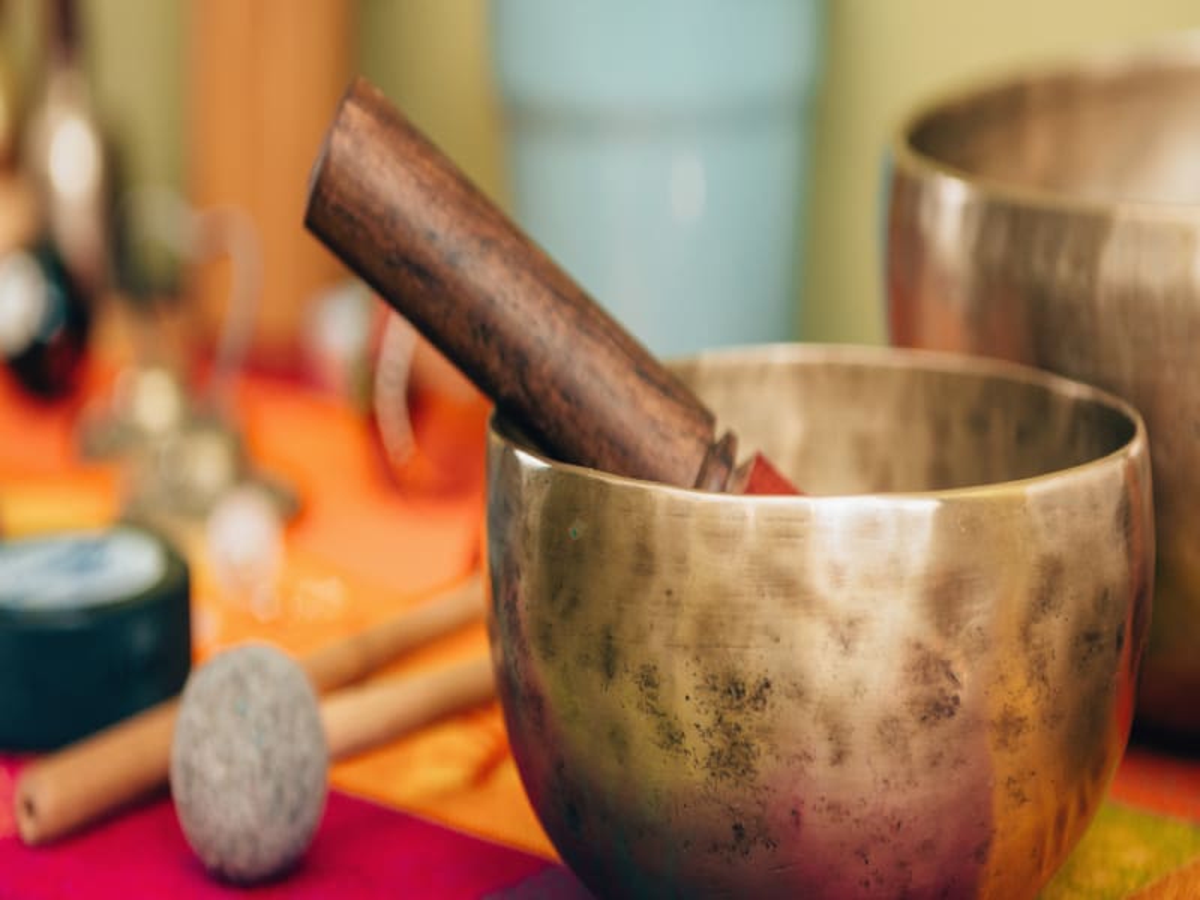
Operator: What is the true 3D distance from the bowl rim located at [870, 360] to the grey felt ball located at [249, 762]?
Robot: 17.4 cm
Operator: Before I do anything, I need to know how wide the wooden stick located at [150, 732] is.
Robot: 1.9 cm
Operator: How far should the jaws open to grab the grey felt ball located at [249, 762]?
Robot: 3.5 cm
Operator: wondering how long the bowl rim located at [870, 360] is
Robot: 15.1 cm
Operator: Tell me how long the grey felt ball located at [249, 762] is, end to end.
Robot: 5.3 cm
Operator: What's the range from the camera to the bowl rim located at [870, 360]?
Robot: 61.4 cm
